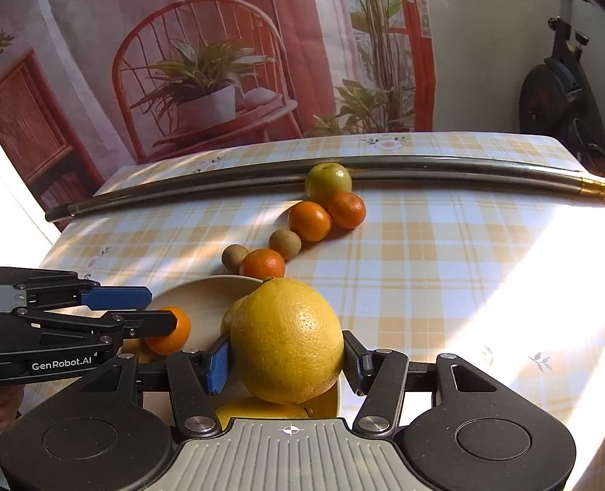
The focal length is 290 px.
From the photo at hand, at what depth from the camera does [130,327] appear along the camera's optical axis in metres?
0.159

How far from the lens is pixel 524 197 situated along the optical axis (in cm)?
26.2

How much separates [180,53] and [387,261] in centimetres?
62.2

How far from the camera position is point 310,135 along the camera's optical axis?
795 mm

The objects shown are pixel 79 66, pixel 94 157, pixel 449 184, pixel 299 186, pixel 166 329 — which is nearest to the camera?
pixel 166 329

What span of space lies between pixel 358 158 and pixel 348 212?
0.087m

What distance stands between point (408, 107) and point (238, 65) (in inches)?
21.21

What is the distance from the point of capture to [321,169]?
11.39 inches

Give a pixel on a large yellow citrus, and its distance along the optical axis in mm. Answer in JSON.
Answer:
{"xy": [287, 340], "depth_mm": 108}

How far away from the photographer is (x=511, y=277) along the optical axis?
202mm

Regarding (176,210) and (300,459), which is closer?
(300,459)

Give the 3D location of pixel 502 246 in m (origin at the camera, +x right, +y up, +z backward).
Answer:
(0.183, 0.003, -0.226)

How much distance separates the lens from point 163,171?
0.486 meters

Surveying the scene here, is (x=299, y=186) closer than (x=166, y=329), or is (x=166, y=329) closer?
(x=166, y=329)

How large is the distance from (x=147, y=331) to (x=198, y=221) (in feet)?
0.626

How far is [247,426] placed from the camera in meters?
0.055

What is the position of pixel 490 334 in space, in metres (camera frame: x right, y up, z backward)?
(0.138, -0.061, -0.176)

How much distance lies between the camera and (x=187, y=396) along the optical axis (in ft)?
0.212
